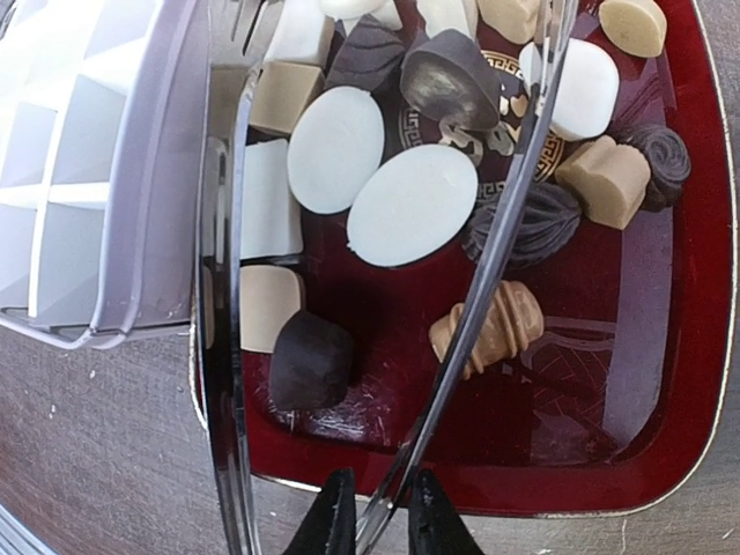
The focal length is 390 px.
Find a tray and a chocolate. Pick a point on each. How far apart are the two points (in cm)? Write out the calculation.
Tray: at (597, 422), depth ≈ 10.7 cm
Chocolate: at (312, 359), depth ≈ 9.5 cm
Gap in the image plane ≈ 9.2 cm
Depth gap = 10.7 - 9.5 = 1.2 cm
Straight-line distance = √(gap in the image plane² + depth gap²) = √(9.2² + 1.2²) = 9.3 cm
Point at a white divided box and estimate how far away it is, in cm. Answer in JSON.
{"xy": [104, 133], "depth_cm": 11.1}
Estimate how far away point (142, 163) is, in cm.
8.8
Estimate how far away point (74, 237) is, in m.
0.104
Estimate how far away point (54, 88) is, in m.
0.102
